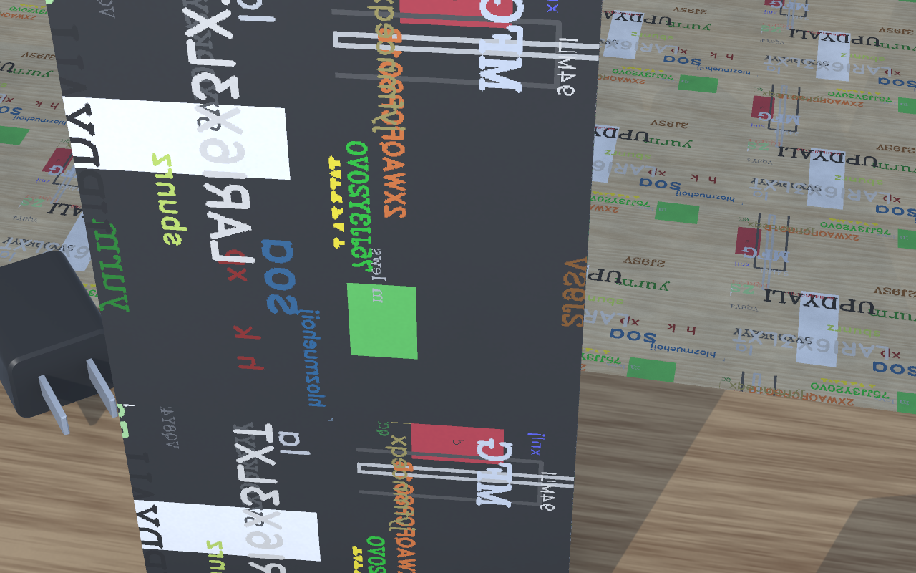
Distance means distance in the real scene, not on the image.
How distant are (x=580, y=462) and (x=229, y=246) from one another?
14.3cm

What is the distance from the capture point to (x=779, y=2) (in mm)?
2153

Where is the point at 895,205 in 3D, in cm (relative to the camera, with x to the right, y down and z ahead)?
(46.2, -8.6, 183.4)

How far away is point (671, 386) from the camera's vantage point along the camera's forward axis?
456 mm

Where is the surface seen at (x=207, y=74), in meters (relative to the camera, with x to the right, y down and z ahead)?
(-0.043, -0.036, 0.300)

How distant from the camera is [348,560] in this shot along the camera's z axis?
1.239 feet

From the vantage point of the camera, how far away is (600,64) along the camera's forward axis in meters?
2.045

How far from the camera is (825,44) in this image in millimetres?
2079

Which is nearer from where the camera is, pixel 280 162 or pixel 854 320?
pixel 280 162

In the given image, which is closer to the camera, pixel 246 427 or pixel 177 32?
pixel 177 32

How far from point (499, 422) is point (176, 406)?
6.6cm

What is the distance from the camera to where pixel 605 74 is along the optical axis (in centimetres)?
202.9

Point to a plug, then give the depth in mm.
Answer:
(51,339), 440 mm

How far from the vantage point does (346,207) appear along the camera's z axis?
315 mm

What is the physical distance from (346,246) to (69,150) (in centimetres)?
164.9

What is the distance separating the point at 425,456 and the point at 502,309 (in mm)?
44

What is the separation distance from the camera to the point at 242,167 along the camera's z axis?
31.2 cm

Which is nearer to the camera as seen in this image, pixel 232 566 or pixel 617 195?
pixel 232 566
